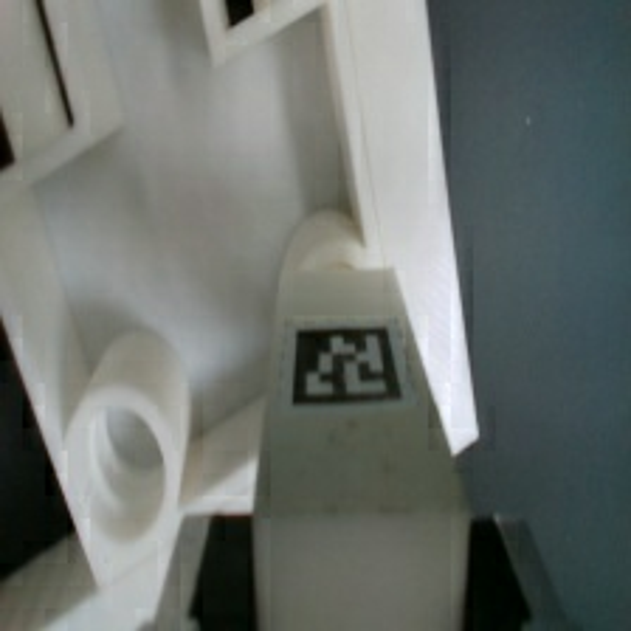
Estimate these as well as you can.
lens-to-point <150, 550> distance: 145 millimetres
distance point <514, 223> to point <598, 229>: 35 millimetres
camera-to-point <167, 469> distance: 144 millimetres
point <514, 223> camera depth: 173 millimetres
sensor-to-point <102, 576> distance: 144 millimetres
